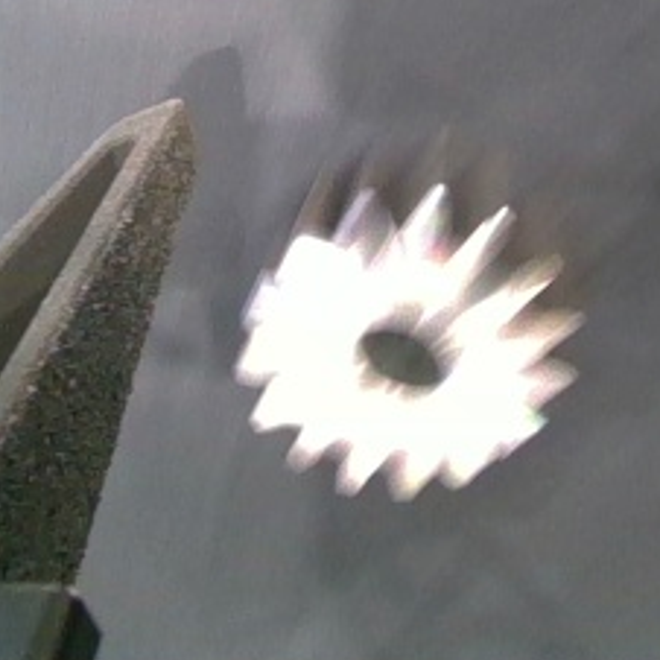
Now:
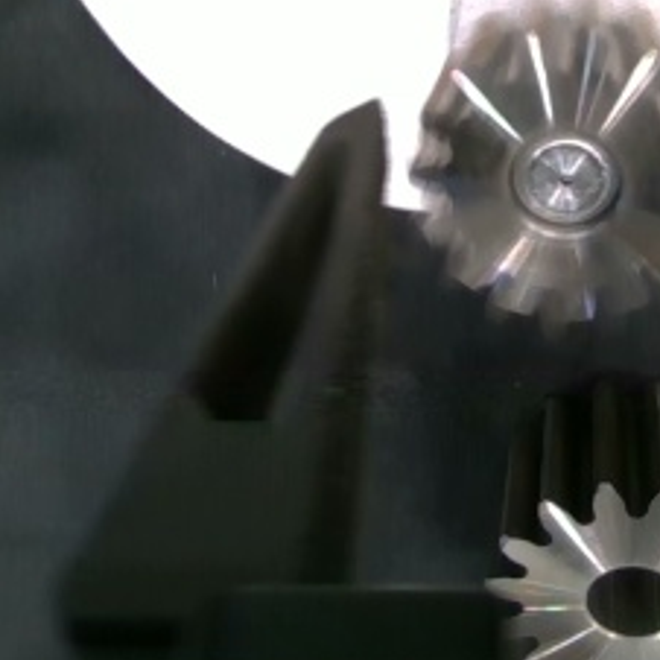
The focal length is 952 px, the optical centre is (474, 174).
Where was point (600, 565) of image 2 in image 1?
[355, 316]
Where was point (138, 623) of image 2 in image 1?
on the gripper
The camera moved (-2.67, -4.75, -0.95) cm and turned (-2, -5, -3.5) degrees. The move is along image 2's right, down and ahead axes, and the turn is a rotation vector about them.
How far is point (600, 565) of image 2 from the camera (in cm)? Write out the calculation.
Match in image 1: (355, 316)
Lens distortion: small
Corrected for the turn = (355, 316) rotated by (2, 5, 3.5) degrees = (432, 276)
Parallax in y = 276 - 565 = -289 px
Pixels from centre = 276 - 174 = 102 px
Depth = (focal length * move down - pixels from centre * move ahead) / parallax = (952 * (-4.75) - 102 * (-0.95)) / (-289) = (-4522 - (-96.9)) / (-289) = -4425.1 / (-289) = 15.3 cm
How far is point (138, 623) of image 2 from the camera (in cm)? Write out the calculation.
Match in image 1: it moves with the camera, so can't triangulate
Depth ~ 6.2 cm
